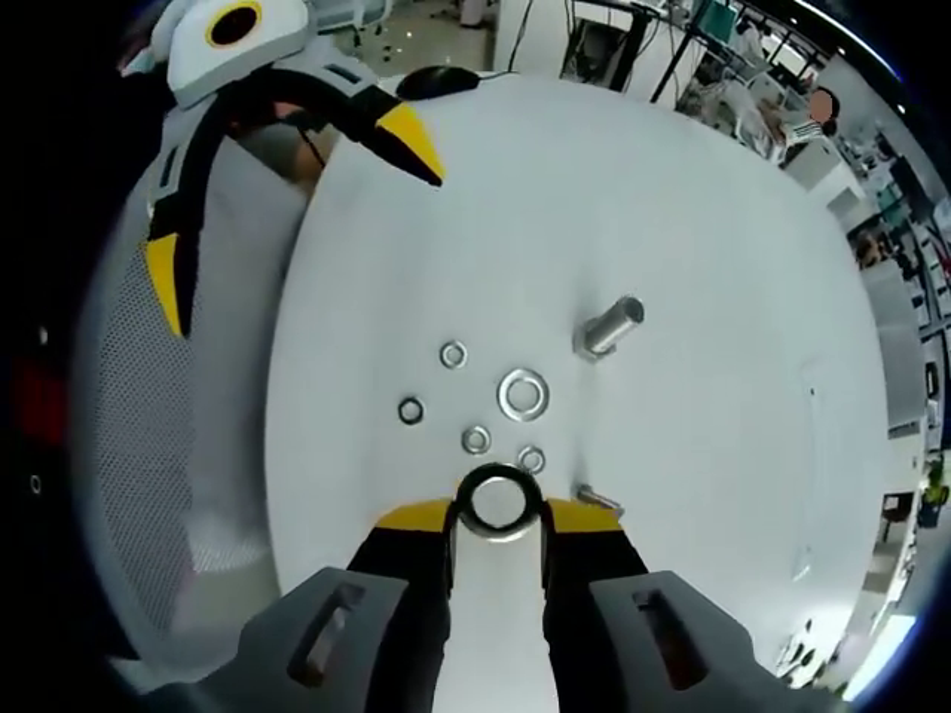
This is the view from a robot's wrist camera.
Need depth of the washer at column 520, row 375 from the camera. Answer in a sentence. Seen from the camera, the washer at column 520, row 375 lies at a depth of 21.6 cm.
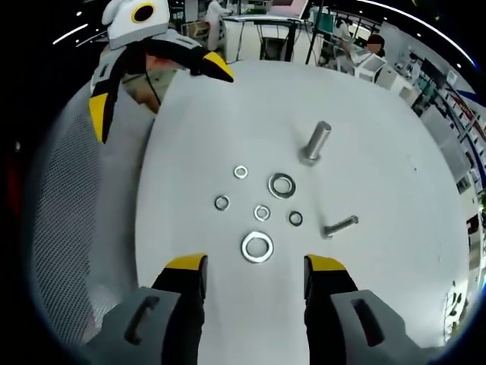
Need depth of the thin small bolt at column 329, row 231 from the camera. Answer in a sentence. Seen from the camera, the thin small bolt at column 329, row 231 lies at a depth of 16.0 cm.
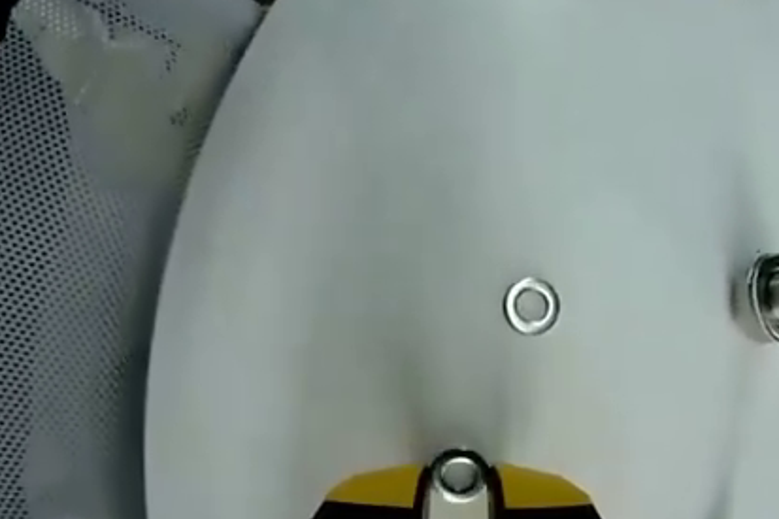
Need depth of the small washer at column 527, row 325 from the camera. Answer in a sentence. Seen from the camera, the small washer at column 527, row 325 lies at a depth of 13.1 cm.
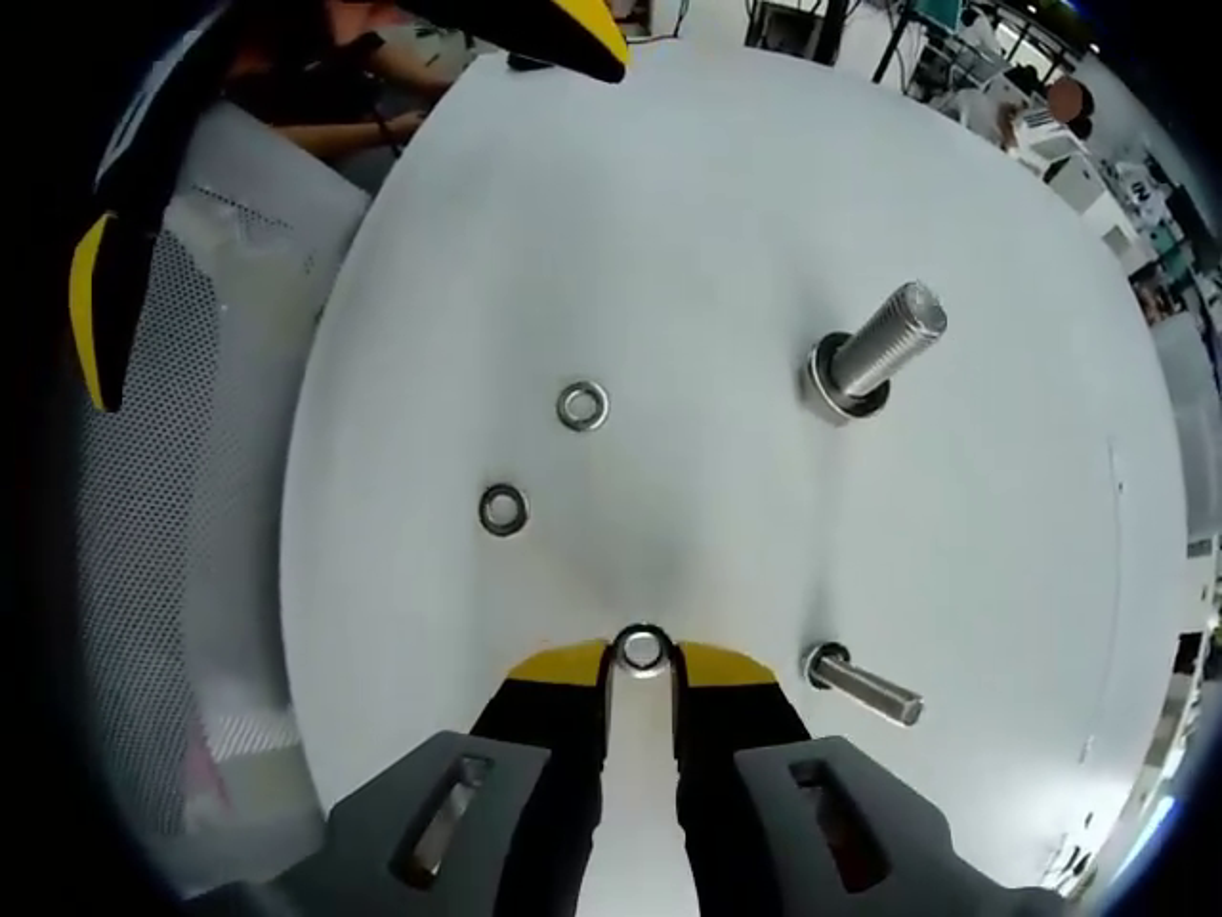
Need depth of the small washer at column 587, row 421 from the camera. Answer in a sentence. Seen from the camera, the small washer at column 587, row 421 lies at a depth of 14.6 cm.
